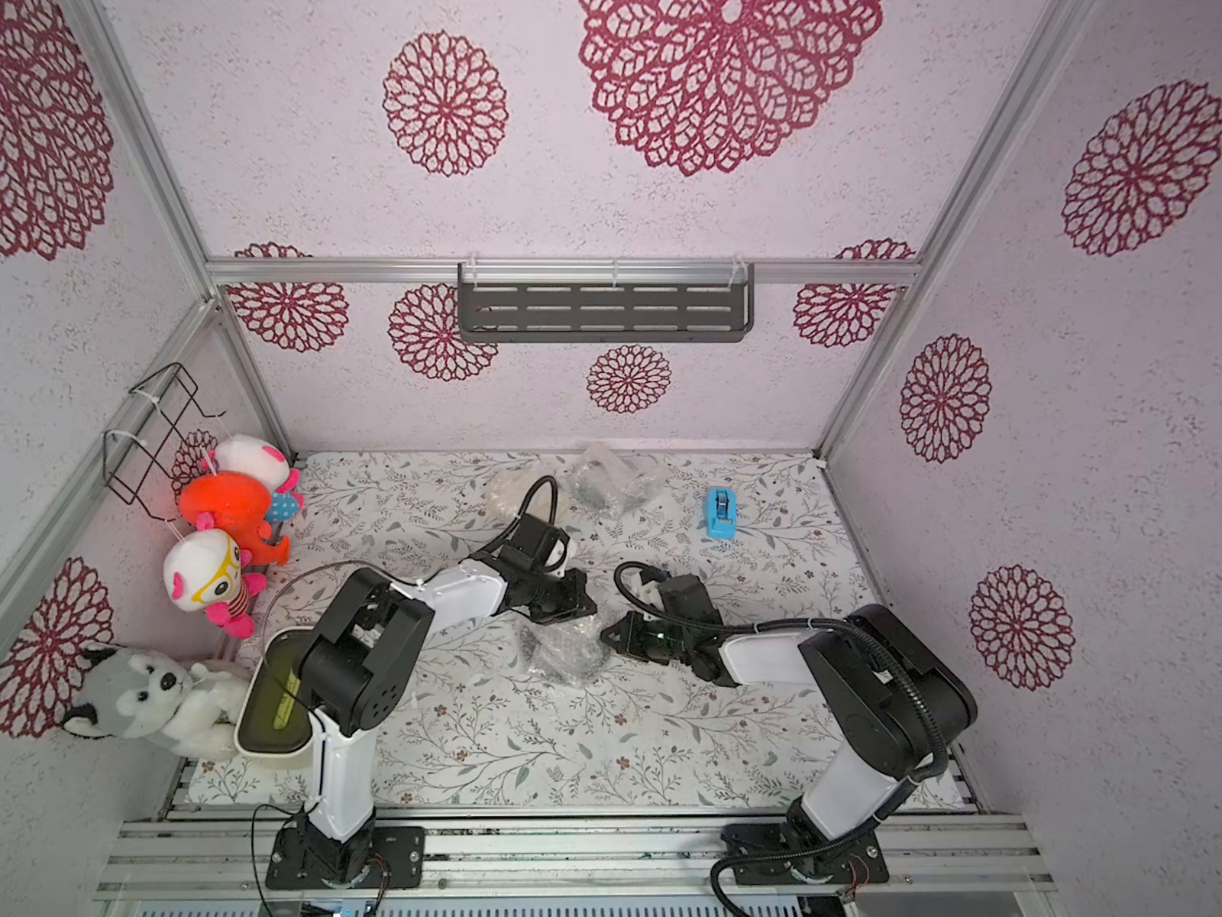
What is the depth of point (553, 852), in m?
0.770
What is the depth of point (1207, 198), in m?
0.575
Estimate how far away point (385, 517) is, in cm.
113.7
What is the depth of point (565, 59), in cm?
74.4
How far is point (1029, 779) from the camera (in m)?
0.774
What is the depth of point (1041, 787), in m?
0.763
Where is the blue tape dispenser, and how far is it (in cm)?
(722, 505), 109.8 cm
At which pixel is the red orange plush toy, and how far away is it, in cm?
(232, 503), 90.4 cm
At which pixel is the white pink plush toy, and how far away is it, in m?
(257, 458), 0.963 m
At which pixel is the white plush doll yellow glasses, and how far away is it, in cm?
(203, 571), 81.6 cm
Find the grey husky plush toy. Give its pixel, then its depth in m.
(195, 711), 0.779 m
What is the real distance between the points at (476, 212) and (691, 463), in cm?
66.5
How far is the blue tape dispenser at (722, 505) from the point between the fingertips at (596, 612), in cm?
35.5
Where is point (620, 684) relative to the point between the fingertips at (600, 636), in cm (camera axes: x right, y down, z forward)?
2.7, 6.8, -3.7
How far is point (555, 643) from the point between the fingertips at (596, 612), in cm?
8.8
